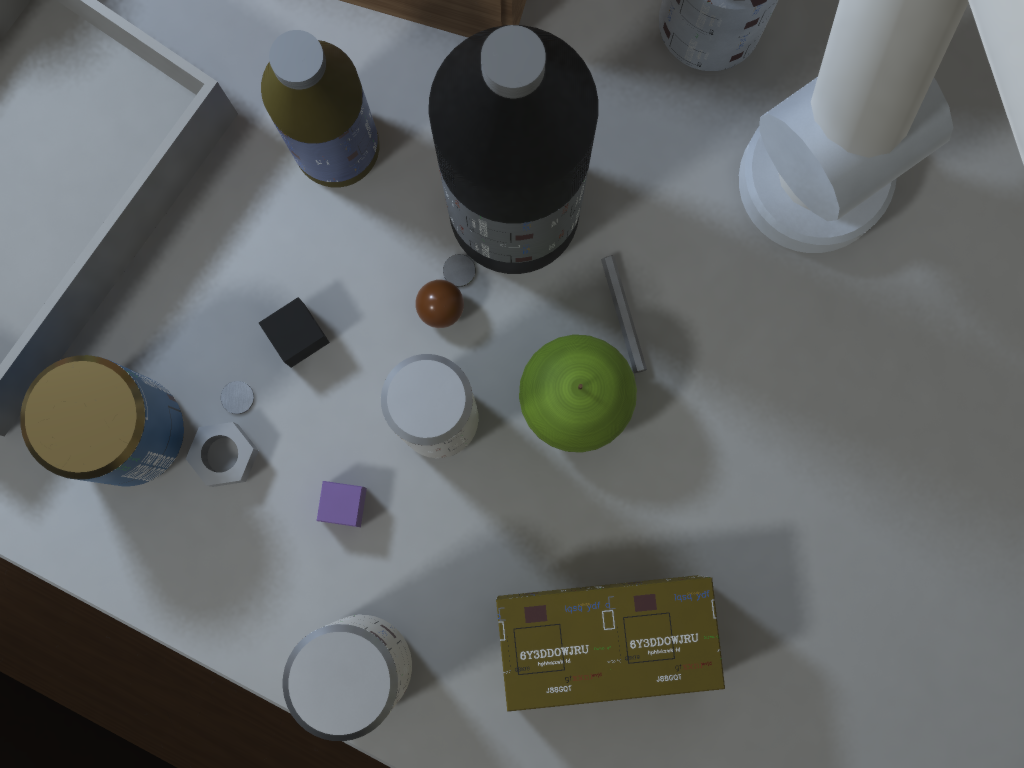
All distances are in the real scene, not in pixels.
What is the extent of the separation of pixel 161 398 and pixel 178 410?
4.0cm

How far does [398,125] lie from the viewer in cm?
98.9

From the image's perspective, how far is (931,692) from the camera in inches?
37.27

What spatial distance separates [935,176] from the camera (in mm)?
984

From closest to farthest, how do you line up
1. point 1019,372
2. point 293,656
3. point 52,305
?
point 293,656
point 52,305
point 1019,372

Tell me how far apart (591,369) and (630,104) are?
0.669 ft

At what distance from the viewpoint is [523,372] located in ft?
3.050

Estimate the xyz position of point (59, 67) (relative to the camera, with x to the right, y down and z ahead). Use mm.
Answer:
(-308, -216, 992)

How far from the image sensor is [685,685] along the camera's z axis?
34.54 inches

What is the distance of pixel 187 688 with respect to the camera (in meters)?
1.623

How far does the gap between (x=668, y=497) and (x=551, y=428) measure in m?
0.106

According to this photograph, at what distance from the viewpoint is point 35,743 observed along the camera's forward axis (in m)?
1.433

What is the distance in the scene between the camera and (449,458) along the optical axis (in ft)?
3.164

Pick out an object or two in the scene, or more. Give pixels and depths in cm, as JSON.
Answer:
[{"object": "can", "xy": [430, 405], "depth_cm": 83.4}, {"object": "nut", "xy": [203, 446], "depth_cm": 94.8}]

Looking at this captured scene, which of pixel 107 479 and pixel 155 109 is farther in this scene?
pixel 155 109

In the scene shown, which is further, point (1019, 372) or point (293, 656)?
point (1019, 372)

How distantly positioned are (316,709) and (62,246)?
36.9cm

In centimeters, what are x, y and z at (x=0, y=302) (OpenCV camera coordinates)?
(-34.2, -5.5, 97.4)
